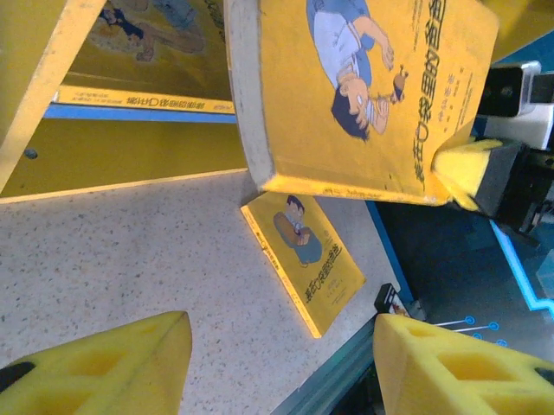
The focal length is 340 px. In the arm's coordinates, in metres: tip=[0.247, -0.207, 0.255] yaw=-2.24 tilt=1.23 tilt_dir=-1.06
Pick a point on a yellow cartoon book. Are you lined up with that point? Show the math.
Yellow cartoon book: pixel (320, 276)
Where the gripper would land if lowered straight down: (30, 384)
Gap right in the picture ≈ 0.314 m
Gap up in the picture ≈ 0.168 m
Picture right, in the arm's axes = (cos(yaw), sin(yaw)) = (cos(-2.24), sin(-2.24)) = (-0.620, -0.784)
Picture up, in the arm's axes = (-sin(yaw), cos(yaw)) = (0.784, -0.620)
Move = gap right * picture right + gap up * picture up = 0.314 * (-0.620, -0.784) + 0.168 * (0.784, -0.620) = (-0.063, -0.350) m
Target = tip + move = (0.247, -0.207) + (-0.063, -0.350) = (0.184, -0.557) m
Distance to move = sqrt((-0.063)^2 + (-0.350)^2) = 0.356 m
Lined up (within 0.02 m)? 0.356 >= 0.02, so no
